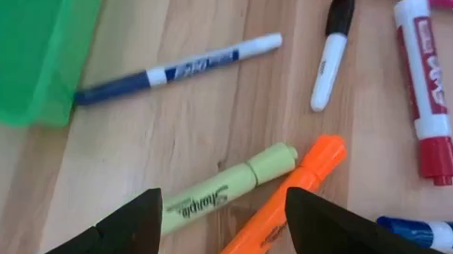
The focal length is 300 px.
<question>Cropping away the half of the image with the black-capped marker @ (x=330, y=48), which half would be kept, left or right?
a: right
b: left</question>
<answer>b: left</answer>
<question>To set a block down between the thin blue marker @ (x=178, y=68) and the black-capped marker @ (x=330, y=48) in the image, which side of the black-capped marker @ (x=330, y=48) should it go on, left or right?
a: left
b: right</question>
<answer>a: left</answer>
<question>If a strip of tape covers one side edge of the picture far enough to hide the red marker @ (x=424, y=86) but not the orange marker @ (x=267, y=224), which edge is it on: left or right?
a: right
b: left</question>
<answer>a: right</answer>
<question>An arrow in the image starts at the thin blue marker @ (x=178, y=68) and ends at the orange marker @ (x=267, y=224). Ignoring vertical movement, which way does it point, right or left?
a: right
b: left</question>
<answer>a: right</answer>
